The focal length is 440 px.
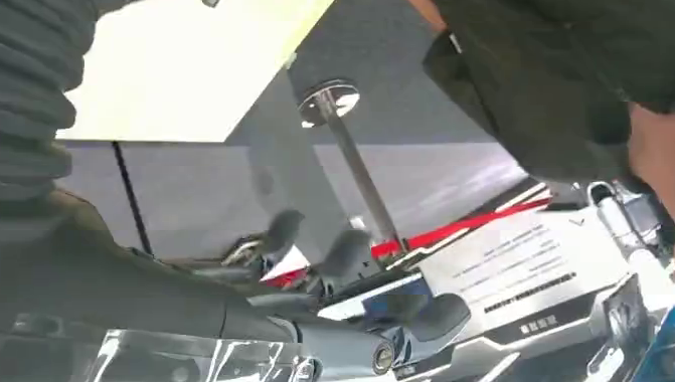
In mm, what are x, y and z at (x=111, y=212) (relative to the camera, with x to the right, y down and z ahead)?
(-1098, 107, 2174)

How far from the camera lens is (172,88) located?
59.2 cm

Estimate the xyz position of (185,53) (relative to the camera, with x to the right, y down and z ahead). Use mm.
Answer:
(-186, -169, 549)

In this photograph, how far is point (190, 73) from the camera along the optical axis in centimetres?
58.2

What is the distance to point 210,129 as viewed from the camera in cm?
71.0

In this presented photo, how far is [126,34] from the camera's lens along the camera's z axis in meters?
0.488

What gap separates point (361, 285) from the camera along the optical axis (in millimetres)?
1418

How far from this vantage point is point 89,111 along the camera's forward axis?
1.839ft

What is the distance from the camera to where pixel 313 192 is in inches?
62.19

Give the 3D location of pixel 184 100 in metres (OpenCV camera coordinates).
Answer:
(-0.212, -0.126, 0.621)

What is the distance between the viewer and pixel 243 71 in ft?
2.043

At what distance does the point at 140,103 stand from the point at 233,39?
0.151 m

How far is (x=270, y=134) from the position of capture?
1.596 metres
